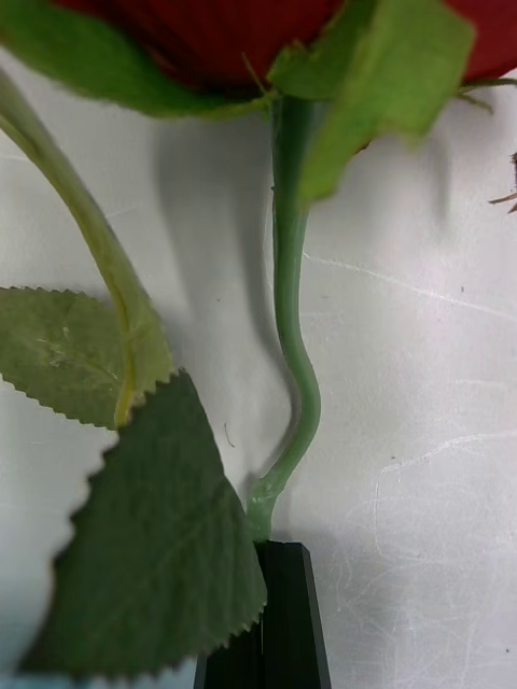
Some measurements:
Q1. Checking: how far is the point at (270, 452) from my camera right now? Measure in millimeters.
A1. 100 mm.

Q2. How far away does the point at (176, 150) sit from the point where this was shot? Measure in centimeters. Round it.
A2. 8 cm from the camera.

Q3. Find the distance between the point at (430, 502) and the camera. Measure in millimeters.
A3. 101 mm from the camera.

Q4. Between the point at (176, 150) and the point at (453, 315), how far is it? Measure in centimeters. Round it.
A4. Straight line: 7 cm.

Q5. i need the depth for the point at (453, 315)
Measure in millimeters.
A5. Estimated at 91 mm.

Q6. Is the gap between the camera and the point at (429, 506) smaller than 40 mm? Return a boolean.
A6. False

